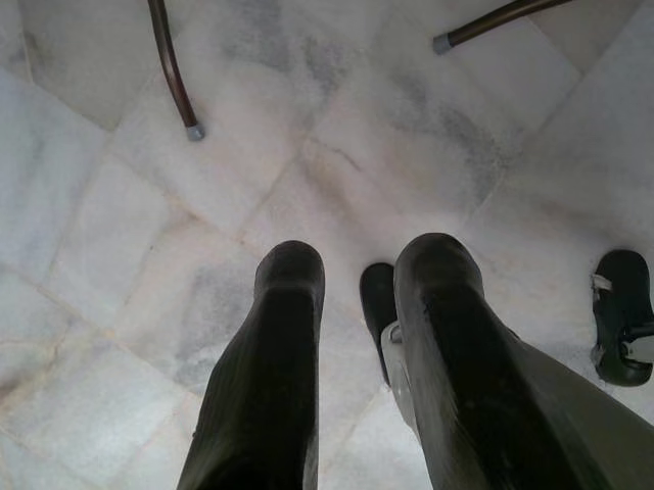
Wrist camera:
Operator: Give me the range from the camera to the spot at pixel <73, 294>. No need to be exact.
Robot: Around 65 centimeters
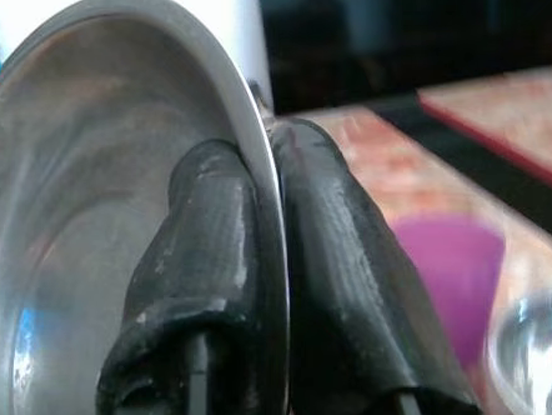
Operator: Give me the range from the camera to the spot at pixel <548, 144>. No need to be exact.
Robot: Around 64 centimeters
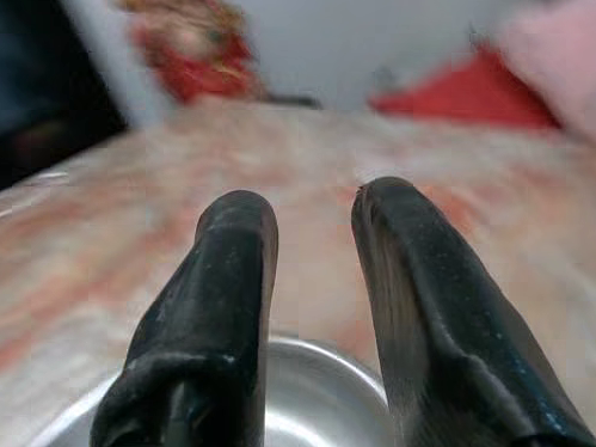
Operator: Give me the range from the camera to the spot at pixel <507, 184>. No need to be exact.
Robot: Around 35 centimeters
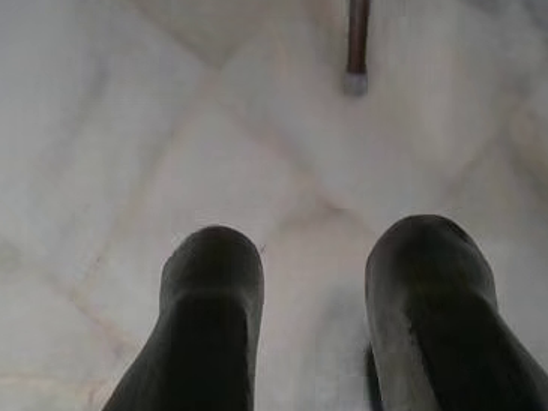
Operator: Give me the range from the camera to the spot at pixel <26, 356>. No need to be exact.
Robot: Around 62 centimeters
